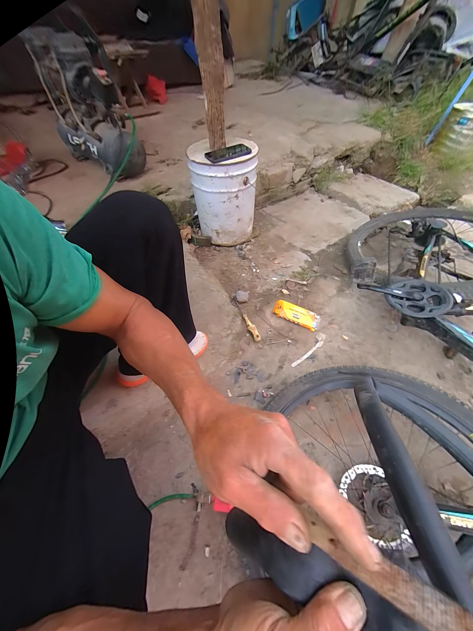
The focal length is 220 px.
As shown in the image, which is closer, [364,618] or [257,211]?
[364,618]

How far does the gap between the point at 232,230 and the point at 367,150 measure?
1.820 m

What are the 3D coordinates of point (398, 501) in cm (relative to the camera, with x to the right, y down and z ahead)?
(20.1, 23.1, 27.2)

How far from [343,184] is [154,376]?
2004 millimetres

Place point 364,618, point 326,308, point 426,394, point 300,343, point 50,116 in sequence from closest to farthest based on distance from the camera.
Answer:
point 364,618
point 426,394
point 300,343
point 326,308
point 50,116

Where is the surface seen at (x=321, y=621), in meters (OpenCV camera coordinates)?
(0.055, 0.196, 0.141)

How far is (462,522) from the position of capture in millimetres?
393

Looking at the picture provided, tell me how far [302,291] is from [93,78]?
117.1cm

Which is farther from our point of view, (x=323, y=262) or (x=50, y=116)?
(x=50, y=116)

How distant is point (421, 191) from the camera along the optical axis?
1834mm

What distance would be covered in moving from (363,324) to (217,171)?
2.707 feet

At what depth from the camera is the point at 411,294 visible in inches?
29.82

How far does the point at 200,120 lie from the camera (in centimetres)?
159.5

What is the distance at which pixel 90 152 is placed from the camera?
1.045 metres

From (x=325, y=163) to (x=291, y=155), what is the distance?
1.337 feet

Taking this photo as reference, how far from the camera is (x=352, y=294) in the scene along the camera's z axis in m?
0.987

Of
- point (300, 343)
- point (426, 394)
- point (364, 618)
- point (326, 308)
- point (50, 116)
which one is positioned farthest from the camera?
point (50, 116)

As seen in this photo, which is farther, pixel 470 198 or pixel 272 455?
pixel 470 198

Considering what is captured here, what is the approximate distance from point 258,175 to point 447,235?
39.46 inches

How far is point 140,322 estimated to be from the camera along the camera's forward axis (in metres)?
0.322

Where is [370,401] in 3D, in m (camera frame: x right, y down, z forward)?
(0.247, 0.158, 0.404)

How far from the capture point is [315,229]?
1285 mm

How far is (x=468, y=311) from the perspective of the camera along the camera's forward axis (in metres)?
0.725
